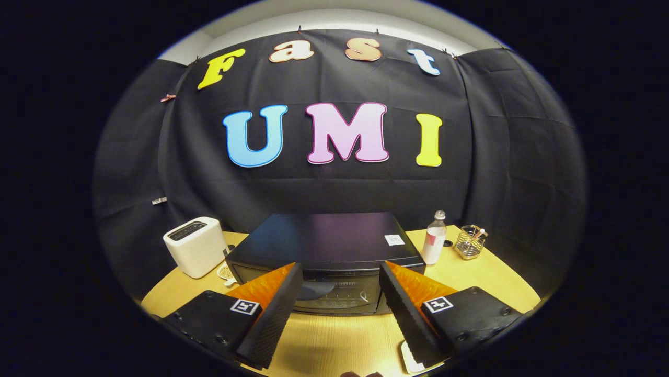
Q: How far does the camera sit from pixel (318, 145), in cm?
A: It's 70.9 centimeters away.
Q: I want to know how far pixel (353, 157) is from the camera. Answer in cm.
A: That's 73.3 centimeters.
Q: what depth is pixel (453, 172) at
Answer in cm.
A: The camera is 80.2 centimeters from pixel (453, 172).
Q: How far away does pixel (330, 276) sit from the point where this was shot, in cm?
A: 21.5 centimeters or so.
Q: depth of pixel (385, 232)
Answer in cm.
A: Somewhere near 31.7 centimeters.
Q: Compute the depth of pixel (218, 201) in camera coordinates. Answer in cm.
A: 70.4 centimeters, roughly.
